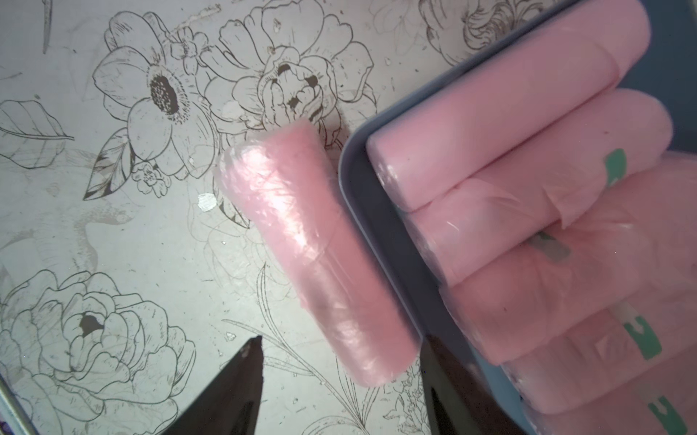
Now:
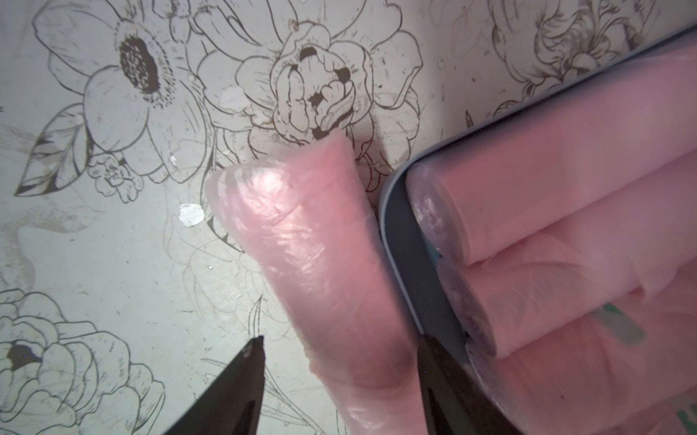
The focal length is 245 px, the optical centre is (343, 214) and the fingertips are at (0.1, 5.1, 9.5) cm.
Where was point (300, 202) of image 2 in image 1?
[275, 168]
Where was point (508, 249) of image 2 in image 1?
[446, 194]
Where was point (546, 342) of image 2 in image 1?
[491, 268]
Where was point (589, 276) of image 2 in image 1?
[514, 207]
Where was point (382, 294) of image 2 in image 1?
[346, 235]
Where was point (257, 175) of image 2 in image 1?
[244, 152]
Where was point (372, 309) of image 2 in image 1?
[338, 246]
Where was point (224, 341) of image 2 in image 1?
[238, 304]
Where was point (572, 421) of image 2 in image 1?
[515, 328]
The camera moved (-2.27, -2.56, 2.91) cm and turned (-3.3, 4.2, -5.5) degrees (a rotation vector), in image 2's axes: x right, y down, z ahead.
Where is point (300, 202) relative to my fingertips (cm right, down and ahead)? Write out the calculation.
Same point in image 1: (275, 168)
Lens distortion: small
Without the rotation = (275, 168) rotated by (3.3, -4.2, 5.5) degrees = (260, 145)
Disparity in y = 145 - 202 = -57 px
Pixels from centre = 145 - 214 = -69 px
Depth = (focal length × move down - pixels from centre × move ahead) / disparity = (245 × (-2.56) - (-69) × 2.91) / (-57) = (-627.2 - (-200.79)) / (-57) = -426.41 / (-57) = 7.5 cm
Right of the camera = (x - centre x) × depth / focal length = (300 - 343) × 7.5 / 245 = -1.3 cm
Down from the camera = (y - centre y) × depth / focal length = (202 - 214) × 7.5 / 245 = -0.4 cm
Offset = (right, down, depth) - fingertips = (-1.3, -0.4, 7.5) - (0.1, 5.1, 9.5) = (-1.4, -5.5, -2.0) cm
Between the fingers? no
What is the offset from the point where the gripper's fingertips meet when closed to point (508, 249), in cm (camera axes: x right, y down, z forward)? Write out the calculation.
Same point in image 1: (446, 194)
Lens distortion: small
Without the rotation = (446, 194) rotated by (3.3, -4.2, 5.5) degrees = (428, 189)
Disparity in x = 428 - 508 = -80 px
Pixels from centre = 428 - 343 = 85 px
Depth = (focal length × move right - pixels from centre × move ahead) / disparity = (245 × (-2.27) - 85 × 2.91) / (-80) = (-556.15 - 247.35) / (-80) = -803.5 / (-80) = 10.0 cm
Right of the camera = (x - centre x) × depth / focal length = (508 - 343) × 10.0 / 245 = 6.7 cm
Down from the camera = (y - centre y) × depth / focal length = (249 - 214) × 10.0 / 245 = 1.4 cm
Offset = (right, down, depth) - fingertips = (6.7, 1.4, 10.0) - (0.1, 5.1, 9.5) = (6.6, -3.7, 0.5) cm
Between the fingers? no
